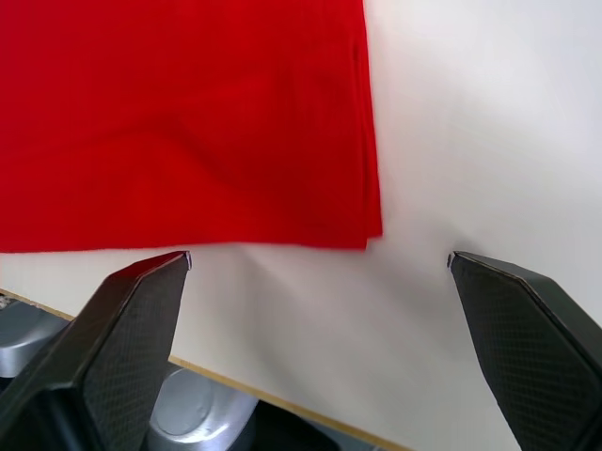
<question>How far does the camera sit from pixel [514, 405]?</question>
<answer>Around 7.3 cm.</answer>
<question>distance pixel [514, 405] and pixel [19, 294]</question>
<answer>Looks like 23.0 cm.</answer>
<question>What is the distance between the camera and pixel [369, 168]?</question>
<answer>Estimated at 10.7 cm.</answer>
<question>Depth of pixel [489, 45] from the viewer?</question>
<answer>9.1 cm, roughly.</answer>
